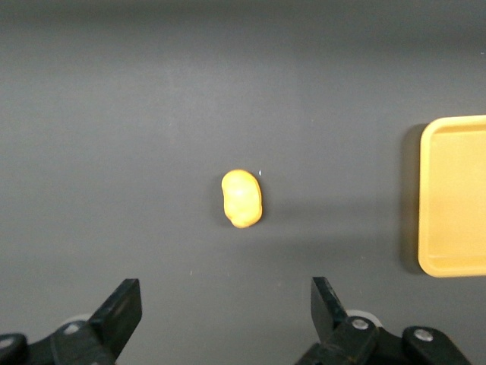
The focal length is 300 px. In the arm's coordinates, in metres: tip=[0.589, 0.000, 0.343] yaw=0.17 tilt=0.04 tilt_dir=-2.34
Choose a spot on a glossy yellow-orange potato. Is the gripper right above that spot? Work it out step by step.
Glossy yellow-orange potato: pixel (241, 194)
Spot straight below the gripper: (244, 204)
Error right in the image ≈ -0.004 m
Error up in the image ≈ 0.016 m
Image right, in the arm's axes = (cos(yaw), sin(yaw)) = (cos(0.17), sin(0.17)) = (0.986, 0.169)
Image up, in the arm's axes = (-sin(yaw), cos(yaw)) = (-0.169, 0.986)
Move = error right × image right + error up × image up = -0.004 × (0.986, 0.169) + 0.016 × (-0.169, 0.986) = (-0.007, 0.015) m
Goal = tip + move = (0.589, 0.000) + (-0.007, 0.015) = (0.582, 0.015) m
Distance to move = √((-0.007)² + 0.015²) = 0.017 m
Lined up (within 0.02 m)? 0.017 < 0.02, so yes
